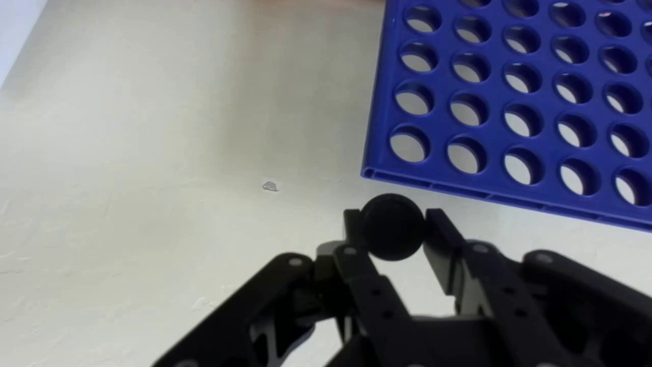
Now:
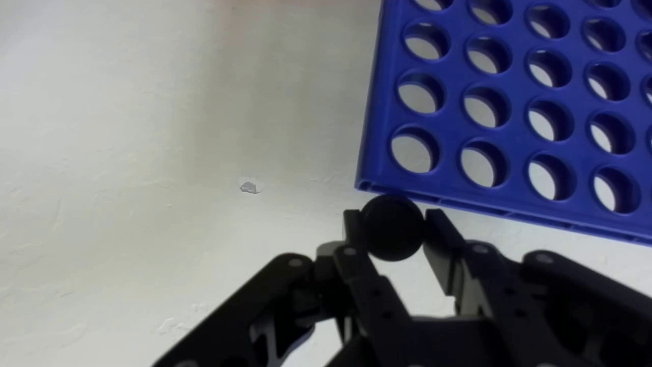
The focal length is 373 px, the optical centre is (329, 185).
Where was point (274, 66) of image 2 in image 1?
[291, 81]
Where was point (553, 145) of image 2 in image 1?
[526, 140]
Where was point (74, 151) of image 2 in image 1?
[121, 155]
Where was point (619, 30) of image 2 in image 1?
[584, 46]
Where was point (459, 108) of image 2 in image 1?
[446, 110]
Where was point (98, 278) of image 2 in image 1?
[140, 263]
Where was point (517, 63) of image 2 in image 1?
[495, 74]
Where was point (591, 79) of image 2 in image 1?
[560, 86]
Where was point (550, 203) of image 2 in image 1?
[524, 186]
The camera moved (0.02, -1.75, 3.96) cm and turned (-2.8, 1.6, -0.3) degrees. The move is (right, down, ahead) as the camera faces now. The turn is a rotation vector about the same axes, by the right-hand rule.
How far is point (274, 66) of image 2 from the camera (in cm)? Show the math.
In image 1: (291, 81)
Lens distortion: small
Corrected for the turn = (291, 81) rotated by (2.8, -1.6, 0.3) degrees = (280, 60)
Disparity in x = 280 - 274 = 6 px, too small to triangulate
Depth by eye ~ 32.2 cm
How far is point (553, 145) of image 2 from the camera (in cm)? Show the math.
In image 1: (526, 140)
Lens distortion: small
Corrected for the turn = (526, 140) rotated by (2.8, -1.6, 0.3) degrees = (514, 123)
Disparity in x = 514 - 553 = -39 px
Pixels from centre = 514 - 329 = 185 px
Depth = (focal length * move right - pixels from centre * move ahead) / disparity = (373 * 0.02 - 185 * 3.96) / (-39) = (7.46 - 732.6) / (-39) = -725.14 / (-39) = 18.6 cm
